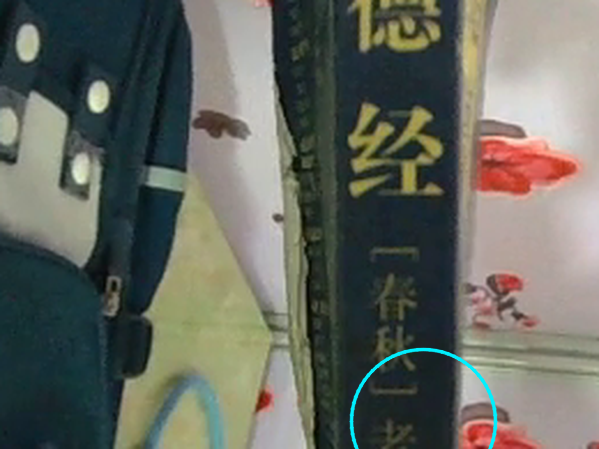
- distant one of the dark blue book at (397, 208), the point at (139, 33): the point at (139, 33)
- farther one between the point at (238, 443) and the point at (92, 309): the point at (238, 443)
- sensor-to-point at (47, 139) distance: 15.3 in
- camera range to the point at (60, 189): 15.7 in
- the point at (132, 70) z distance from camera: 17.6 in
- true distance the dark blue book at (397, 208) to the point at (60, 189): 14.2 in
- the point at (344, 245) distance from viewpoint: 2.2 in
